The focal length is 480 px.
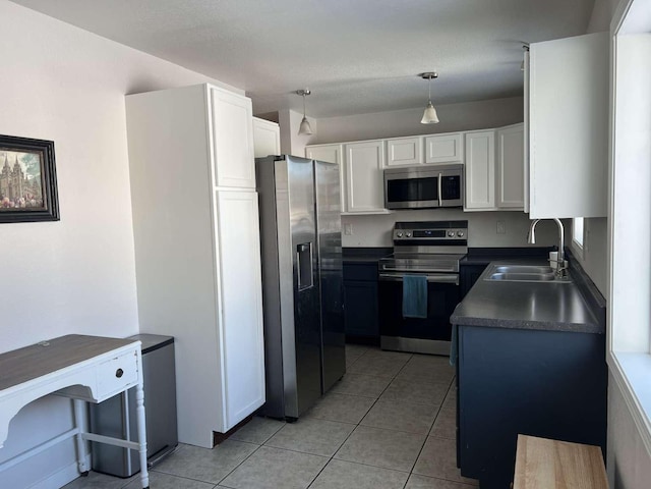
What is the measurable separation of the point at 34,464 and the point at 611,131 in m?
2.96

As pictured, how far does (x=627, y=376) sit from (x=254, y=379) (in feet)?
6.99

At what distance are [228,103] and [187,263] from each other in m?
0.96

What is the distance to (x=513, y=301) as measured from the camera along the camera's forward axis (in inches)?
101

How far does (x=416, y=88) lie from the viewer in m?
4.17

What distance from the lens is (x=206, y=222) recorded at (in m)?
2.75

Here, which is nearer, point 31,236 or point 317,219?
point 31,236

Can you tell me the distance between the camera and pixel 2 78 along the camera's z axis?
2.23 meters

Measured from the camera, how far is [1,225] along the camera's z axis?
223 cm

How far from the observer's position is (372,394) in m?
3.62

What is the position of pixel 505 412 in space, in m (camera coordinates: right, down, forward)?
(0.81, 0.76, 2.19)

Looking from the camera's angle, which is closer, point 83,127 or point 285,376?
point 83,127

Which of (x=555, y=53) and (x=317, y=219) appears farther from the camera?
(x=317, y=219)

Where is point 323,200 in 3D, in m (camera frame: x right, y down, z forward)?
(-0.01, -0.32, 3.54)

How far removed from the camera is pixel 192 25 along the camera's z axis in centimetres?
263

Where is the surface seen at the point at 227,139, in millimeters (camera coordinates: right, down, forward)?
(-569, -611, 2805)

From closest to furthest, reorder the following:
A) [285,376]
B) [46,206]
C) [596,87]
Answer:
[596,87] → [46,206] → [285,376]

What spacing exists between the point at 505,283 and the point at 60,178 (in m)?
2.67

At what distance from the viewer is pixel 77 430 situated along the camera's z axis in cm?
254

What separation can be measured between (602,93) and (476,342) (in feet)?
3.92

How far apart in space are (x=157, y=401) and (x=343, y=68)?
8.32ft

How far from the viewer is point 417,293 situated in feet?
14.6

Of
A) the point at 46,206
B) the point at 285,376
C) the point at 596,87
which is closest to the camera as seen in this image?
the point at 596,87
